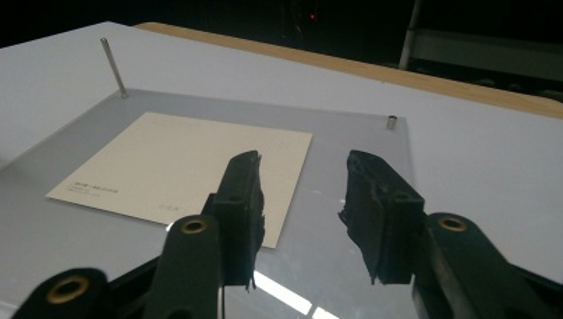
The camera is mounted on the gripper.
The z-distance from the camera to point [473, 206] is 22.1 centimetres.
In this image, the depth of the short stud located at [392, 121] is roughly 30.8 centimetres.
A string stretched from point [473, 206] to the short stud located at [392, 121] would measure 11.7 centimetres.
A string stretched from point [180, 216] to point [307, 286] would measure 10.0 centimetres.
